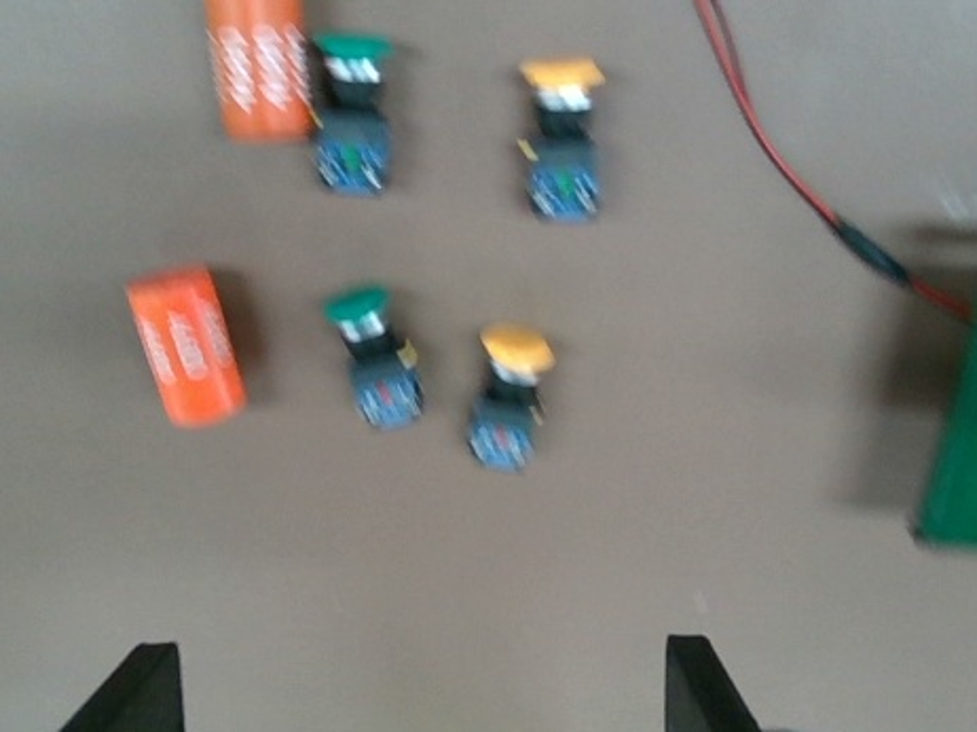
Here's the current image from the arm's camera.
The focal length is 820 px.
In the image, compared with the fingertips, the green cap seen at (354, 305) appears higher.
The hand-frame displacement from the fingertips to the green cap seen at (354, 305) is 62 millimetres left, 59 millimetres up and 310 millimetres forward.
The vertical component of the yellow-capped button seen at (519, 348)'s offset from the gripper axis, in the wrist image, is 35 millimetres up.
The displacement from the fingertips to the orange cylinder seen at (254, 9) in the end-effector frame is 98 millimetres left, 204 millimetres up and 245 millimetres forward.
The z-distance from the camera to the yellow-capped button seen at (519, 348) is 470 millimetres.
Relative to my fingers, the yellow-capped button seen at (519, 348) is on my right.
